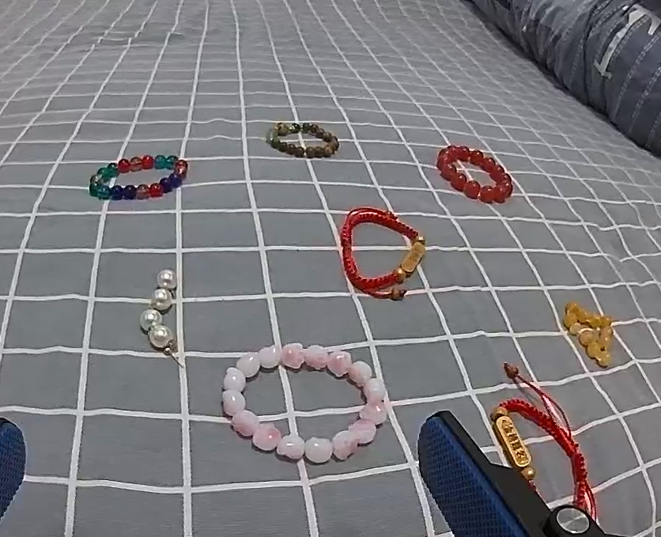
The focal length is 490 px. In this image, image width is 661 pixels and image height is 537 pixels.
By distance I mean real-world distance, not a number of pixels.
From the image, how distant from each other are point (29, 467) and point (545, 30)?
0.942 m

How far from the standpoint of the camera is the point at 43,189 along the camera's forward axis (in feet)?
0.982

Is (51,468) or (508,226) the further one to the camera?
(508,226)

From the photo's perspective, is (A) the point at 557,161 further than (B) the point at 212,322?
Yes

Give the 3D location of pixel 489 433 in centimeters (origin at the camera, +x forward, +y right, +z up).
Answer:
(22.7, 8.3, -8.0)

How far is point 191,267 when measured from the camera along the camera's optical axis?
271mm

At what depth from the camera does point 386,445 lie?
212 mm

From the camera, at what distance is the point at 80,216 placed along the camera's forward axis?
28.5 centimetres

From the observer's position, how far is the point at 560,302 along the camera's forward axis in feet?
1.046

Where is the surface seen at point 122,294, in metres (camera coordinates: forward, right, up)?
(0.247, -0.112, -0.014)

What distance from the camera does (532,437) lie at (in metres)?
0.228

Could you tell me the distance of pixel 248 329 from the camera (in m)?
0.249

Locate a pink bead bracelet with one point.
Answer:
(304, 404)

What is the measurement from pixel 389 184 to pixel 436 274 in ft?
0.334

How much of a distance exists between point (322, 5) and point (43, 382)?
850mm

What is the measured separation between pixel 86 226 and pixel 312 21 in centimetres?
63.3

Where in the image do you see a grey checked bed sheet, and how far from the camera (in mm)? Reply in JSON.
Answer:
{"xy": [146, 48], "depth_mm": 564}

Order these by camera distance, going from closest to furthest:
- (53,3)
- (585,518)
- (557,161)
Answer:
1. (585,518)
2. (557,161)
3. (53,3)

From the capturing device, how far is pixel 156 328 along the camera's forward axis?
0.232 m
